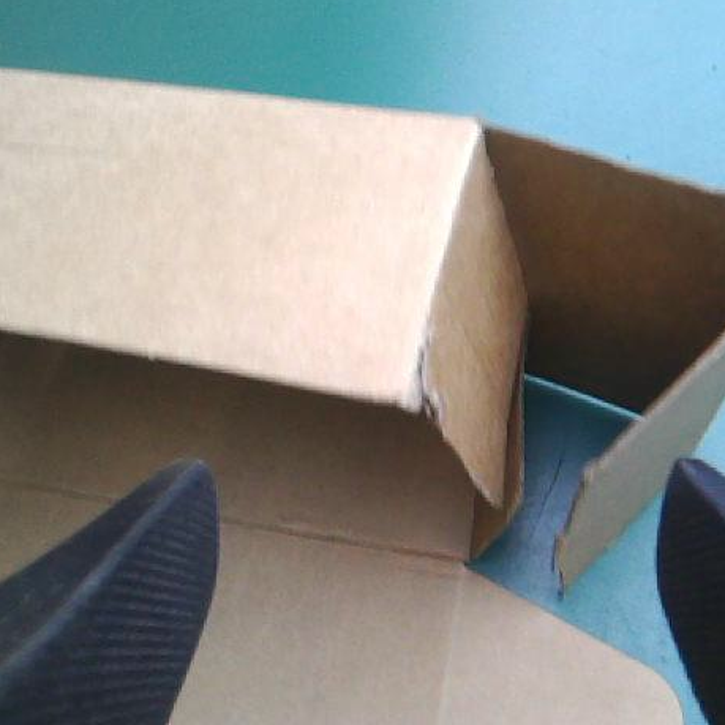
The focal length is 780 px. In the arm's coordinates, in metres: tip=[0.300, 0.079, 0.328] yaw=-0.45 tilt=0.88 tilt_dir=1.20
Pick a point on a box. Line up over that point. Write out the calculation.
Box: at (297, 294)
Spot straight below the gripper: (471, 667)
Gap right in the image ≈ -0.044 m
Gap up in the image ≈ 0.079 m
Image right, in the arm's axes = (cos(yaw), sin(yaw)) = (cos(-0.45), sin(-0.45)) = (0.900, -0.435)
Image up, in the arm's axes = (-sin(yaw), cos(yaw)) = (0.435, 0.900)
Move = gap right × image right + gap up × image up = -0.044 × (0.900, -0.435) + 0.079 × (0.435, 0.900) = (-0.005, 0.090) m
Goal = tip + move = (0.300, 0.079) + (-0.005, 0.090) = (0.295, 0.169) m
Length of the move = √((-0.005)² + 0.090²) = 0.090 m
Already lined up (within 0.02 m)? 0.090 ≥ 0.02, so no
